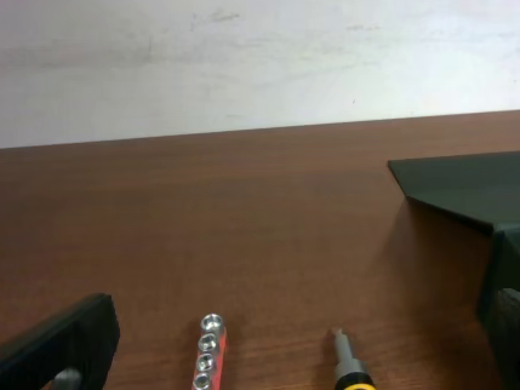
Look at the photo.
the screwdriver offset from the gripper tips along pointing direction: 91 mm
the screwdriver left-right relation to gripper: Right
Image up/down needed from the tool axis for the screwdriver: Down
